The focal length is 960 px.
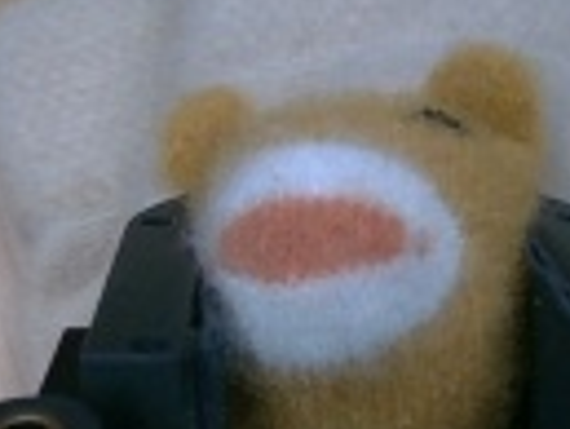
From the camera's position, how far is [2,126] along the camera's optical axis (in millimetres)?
171

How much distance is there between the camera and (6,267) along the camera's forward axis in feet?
0.570

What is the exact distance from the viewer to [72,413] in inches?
2.69

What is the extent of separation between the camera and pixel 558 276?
0.082 m

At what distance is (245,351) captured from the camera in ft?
0.260

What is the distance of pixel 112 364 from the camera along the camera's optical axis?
0.070 meters

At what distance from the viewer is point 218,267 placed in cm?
8.2

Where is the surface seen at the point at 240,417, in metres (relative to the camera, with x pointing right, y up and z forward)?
(-0.004, -0.017, 0.080)

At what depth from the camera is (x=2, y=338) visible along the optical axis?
6.64 inches

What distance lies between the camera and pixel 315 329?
78 millimetres
